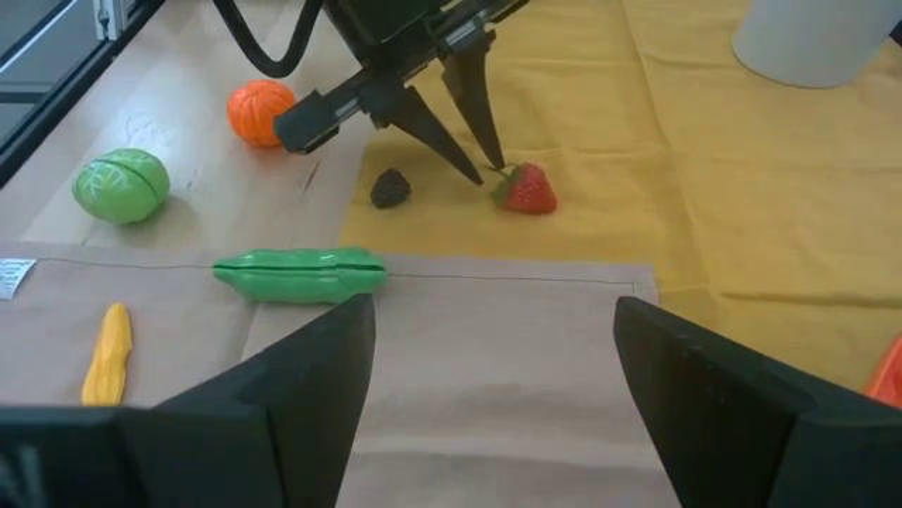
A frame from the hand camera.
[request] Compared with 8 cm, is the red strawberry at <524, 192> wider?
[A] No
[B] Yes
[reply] A
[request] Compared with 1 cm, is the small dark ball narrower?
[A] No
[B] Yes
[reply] A
